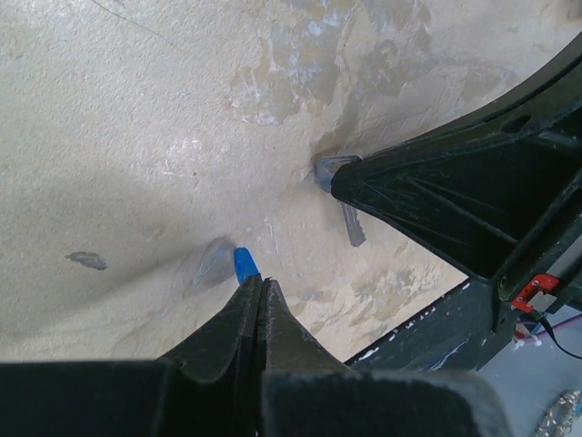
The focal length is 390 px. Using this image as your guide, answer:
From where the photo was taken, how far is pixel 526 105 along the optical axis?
0.138 metres

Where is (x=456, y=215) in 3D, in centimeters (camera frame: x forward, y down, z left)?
(16.4, -0.1, -6.9)

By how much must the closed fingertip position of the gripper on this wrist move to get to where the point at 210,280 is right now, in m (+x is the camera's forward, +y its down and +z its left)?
(0.032, 0.003, 0.026)

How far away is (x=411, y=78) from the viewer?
0.214 metres

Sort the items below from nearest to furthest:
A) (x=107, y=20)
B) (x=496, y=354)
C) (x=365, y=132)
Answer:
(x=107, y=20) < (x=365, y=132) < (x=496, y=354)

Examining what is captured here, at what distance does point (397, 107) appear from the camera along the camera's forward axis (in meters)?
0.215

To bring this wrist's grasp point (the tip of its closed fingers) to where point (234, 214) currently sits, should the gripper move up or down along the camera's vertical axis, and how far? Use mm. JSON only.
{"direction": "up", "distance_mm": 27}

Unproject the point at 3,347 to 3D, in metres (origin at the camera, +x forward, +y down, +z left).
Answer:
(0.136, 0.046, 0.103)

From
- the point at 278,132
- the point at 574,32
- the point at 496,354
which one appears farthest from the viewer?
the point at 496,354

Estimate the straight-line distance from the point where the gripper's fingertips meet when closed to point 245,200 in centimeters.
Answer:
4.6

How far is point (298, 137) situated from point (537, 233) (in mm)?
104

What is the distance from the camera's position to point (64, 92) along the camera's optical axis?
123 mm

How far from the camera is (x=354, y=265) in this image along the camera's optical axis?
9.36 inches

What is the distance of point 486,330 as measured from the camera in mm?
380

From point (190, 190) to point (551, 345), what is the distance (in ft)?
1.872

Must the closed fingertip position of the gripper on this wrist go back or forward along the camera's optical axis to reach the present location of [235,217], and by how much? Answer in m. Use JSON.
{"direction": "forward", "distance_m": 0.028}

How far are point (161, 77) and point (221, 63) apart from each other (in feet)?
0.080

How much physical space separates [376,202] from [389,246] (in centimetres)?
8.2

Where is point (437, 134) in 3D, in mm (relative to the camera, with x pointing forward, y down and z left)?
(163, -35, -61)

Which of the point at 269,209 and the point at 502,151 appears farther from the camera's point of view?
the point at 269,209

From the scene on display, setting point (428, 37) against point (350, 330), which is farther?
point (350, 330)

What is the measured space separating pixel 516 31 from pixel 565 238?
189 millimetres

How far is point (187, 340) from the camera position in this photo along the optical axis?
8.7 cm

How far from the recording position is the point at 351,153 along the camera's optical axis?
0.675 ft

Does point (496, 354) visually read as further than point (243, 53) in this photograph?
Yes

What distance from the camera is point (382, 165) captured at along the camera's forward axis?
168mm

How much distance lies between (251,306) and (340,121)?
0.382 ft
